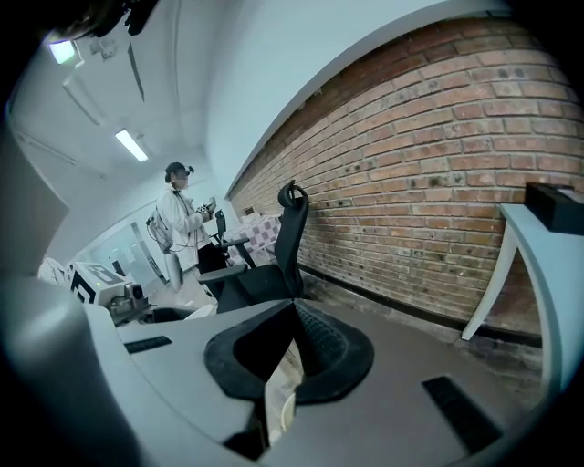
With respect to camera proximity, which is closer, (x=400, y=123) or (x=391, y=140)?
(x=400, y=123)

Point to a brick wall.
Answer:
(437, 182)

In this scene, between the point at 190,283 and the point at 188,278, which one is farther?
the point at 188,278

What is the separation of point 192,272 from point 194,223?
9.520 feet

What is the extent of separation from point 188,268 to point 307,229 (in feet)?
12.62

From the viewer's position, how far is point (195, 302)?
1727mm

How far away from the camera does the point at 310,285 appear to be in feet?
4.61

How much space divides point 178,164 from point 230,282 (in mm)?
1333

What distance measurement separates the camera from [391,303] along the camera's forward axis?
0.79 meters

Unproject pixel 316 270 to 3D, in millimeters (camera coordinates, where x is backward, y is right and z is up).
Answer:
(-1471, 241, -422)

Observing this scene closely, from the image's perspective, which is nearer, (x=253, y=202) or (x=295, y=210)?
(x=295, y=210)

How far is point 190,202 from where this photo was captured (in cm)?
118.5

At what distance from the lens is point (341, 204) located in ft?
2.73

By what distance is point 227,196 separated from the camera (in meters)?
3.40

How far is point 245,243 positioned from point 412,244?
4.343 feet

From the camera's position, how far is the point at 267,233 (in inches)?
56.60

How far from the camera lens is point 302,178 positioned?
1.00 m

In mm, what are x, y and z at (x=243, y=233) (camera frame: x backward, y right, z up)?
(-1307, -505, -8)
